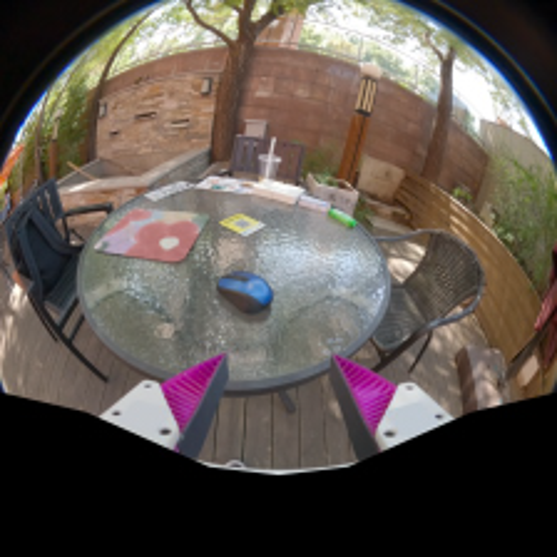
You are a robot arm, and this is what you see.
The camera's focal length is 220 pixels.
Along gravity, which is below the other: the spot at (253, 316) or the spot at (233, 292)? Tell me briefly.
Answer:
The spot at (253, 316) is lower.
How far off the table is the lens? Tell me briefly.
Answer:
The camera is at 26 centimetres.
